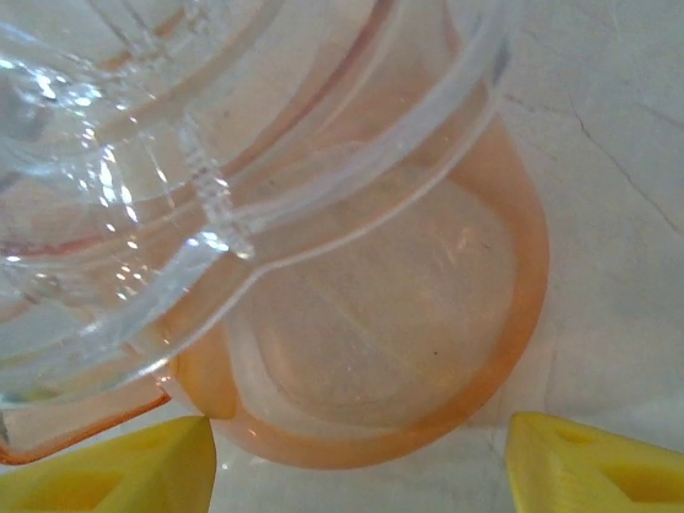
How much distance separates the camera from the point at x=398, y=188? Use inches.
5.9 inches
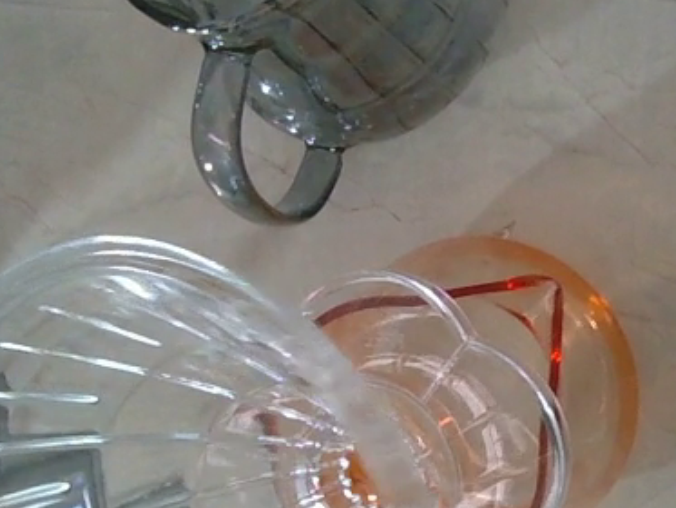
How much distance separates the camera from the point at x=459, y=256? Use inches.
9.8 inches
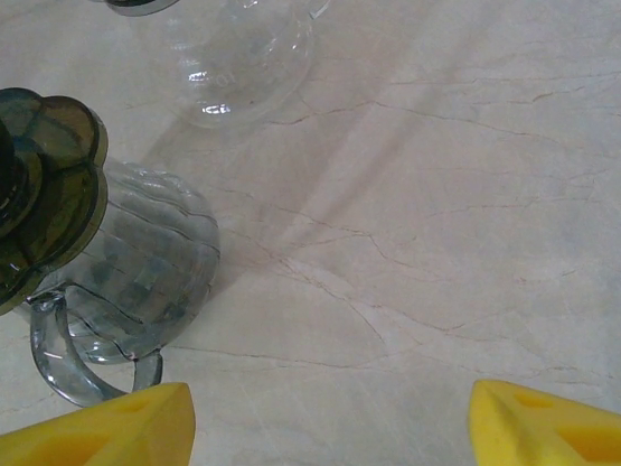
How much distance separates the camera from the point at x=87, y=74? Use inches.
13.1 inches
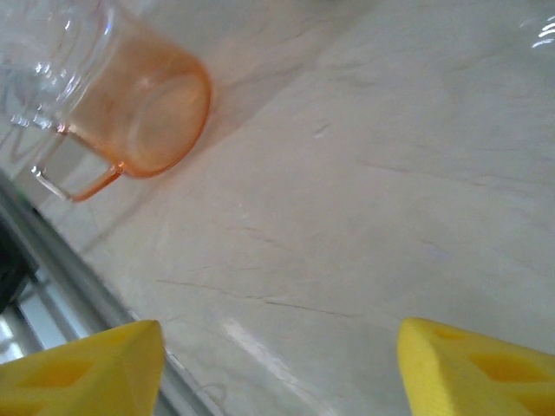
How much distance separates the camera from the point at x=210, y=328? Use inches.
7.9 inches
